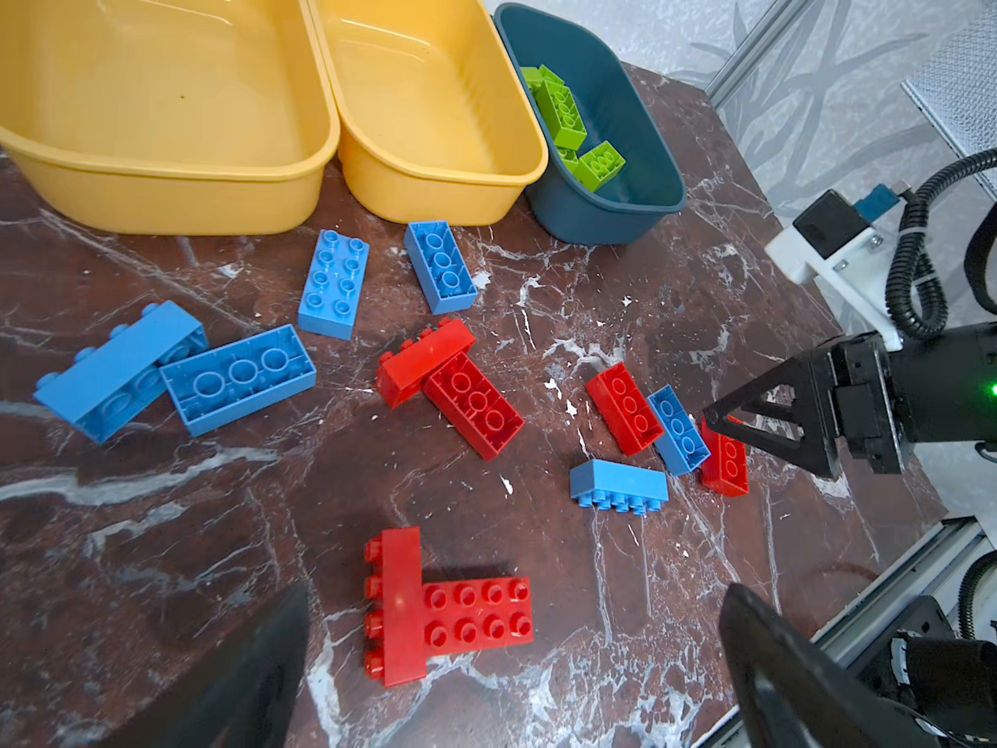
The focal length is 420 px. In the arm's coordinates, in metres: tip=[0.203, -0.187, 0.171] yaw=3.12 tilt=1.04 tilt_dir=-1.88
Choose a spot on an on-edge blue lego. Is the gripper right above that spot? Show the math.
On-edge blue lego: at (110, 385)
Spot straight below the gripper: (385, 619)
Offset right in the picture ≈ -0.134 m
Offset up in the picture ≈ 0.087 m
Picture right, in the arm's axes = (cos(yaw), sin(yaw)) = (cos(3.12), sin(3.12)) = (-1.000, 0.022)
Picture up, in the arm's axes = (-sin(yaw), cos(yaw)) = (-0.022, -1.000)
Move = offset right × picture right + offset up × picture up = -0.134 × (-1.000, 0.022) + 0.087 × (-0.022, -1.000) = (0.132, -0.090) m
New position = tip + move = (0.203, -0.187) + (0.132, -0.090) = (0.335, -0.277) m
Length of the move = √(0.132² + (-0.090)²) = 0.160 m
Lined up (within 0.02 m)? 0.160 ≥ 0.02, so no
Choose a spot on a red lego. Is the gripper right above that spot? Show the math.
Red lego: at (463, 393)
Spot straight below the gripper: (385, 619)
Offset right in the picture ≈ 0.035 m
Offset up in the picture ≈ 0.121 m
Picture right, in the arm's axes = (cos(yaw), sin(yaw)) = (cos(3.12), sin(3.12)) = (-1.000, 0.022)
Picture up, in the arm's axes = (-sin(yaw), cos(yaw)) = (-0.022, -1.000)
Move = offset right × picture right + offset up × picture up = 0.035 × (-1.000, 0.022) + 0.121 × (-0.022, -1.000) = (-0.038, -0.120) m
New position = tip + move = (0.203, -0.187) + (-0.038, -0.120) = (0.165, -0.307) m
Length of the move = √((-0.038)² + (-0.120)²) = 0.126 m
Lined up (within 0.02 m)? 0.126 ≥ 0.02, so no
